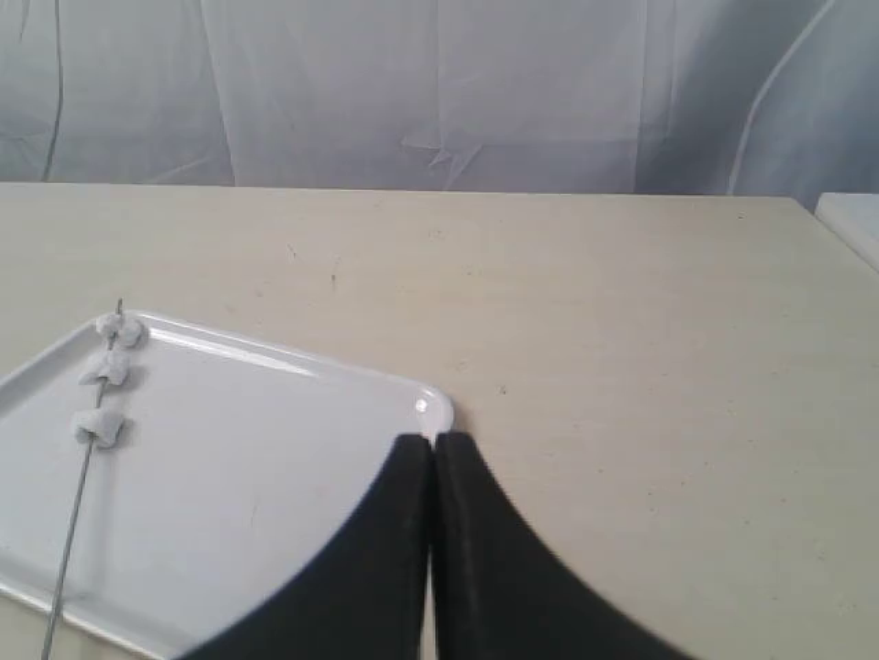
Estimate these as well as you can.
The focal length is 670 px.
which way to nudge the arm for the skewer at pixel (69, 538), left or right left
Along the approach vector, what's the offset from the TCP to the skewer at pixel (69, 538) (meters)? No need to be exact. 0.16
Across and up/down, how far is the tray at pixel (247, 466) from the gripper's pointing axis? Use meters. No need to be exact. 0.10 left, 0.13 down
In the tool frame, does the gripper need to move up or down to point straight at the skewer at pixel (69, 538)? down
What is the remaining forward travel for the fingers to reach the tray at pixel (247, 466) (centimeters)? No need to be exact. 20
